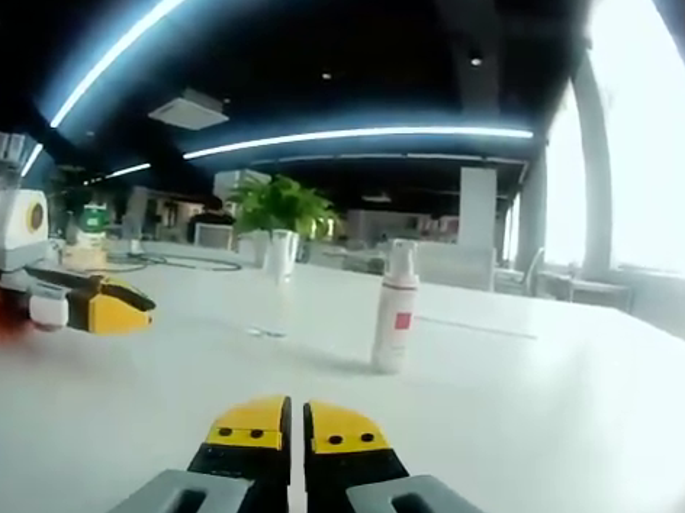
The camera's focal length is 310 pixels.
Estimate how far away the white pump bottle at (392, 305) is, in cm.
28.6
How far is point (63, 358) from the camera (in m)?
0.186
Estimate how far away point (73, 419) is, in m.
0.122
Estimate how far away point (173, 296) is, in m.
0.479
